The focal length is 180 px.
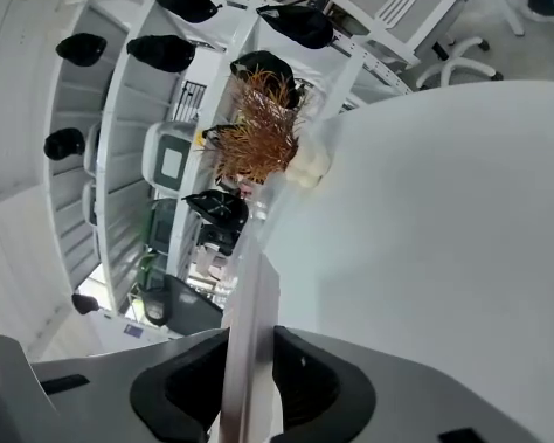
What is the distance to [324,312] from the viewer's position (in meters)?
0.230

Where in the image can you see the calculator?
(251, 295)

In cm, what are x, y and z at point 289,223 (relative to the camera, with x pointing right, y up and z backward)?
(3.4, -0.6, -48.9)

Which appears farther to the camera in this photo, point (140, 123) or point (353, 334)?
point (140, 123)

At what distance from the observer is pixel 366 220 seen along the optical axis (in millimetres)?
230

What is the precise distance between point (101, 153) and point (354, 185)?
930 mm

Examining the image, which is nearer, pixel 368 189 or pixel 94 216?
pixel 368 189

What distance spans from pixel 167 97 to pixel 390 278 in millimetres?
1399

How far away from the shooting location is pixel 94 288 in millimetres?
3265

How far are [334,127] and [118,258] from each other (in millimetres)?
1341

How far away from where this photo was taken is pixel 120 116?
55.6cm

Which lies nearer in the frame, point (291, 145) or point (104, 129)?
point (291, 145)

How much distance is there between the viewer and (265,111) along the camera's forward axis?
12.08 inches

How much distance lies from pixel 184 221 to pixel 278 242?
0.464m

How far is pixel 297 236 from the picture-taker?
0.413 metres

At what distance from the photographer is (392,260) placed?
0.565 feet

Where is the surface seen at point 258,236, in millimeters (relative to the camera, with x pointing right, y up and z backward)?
(-96, -81, -939)

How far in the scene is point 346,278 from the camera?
223 millimetres
